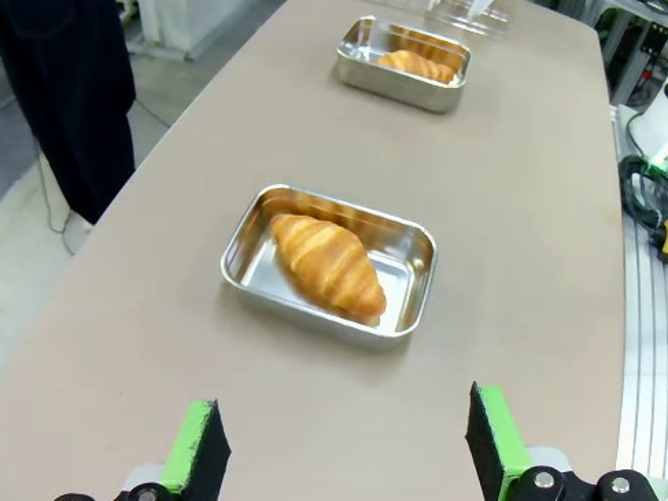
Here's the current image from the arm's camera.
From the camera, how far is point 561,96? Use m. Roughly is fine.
0.74m
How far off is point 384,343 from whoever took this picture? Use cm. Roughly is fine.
46cm
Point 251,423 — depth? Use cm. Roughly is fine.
41cm
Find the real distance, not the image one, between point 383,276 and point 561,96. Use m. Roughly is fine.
0.49m
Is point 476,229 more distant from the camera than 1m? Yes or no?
no
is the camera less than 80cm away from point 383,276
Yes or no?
yes
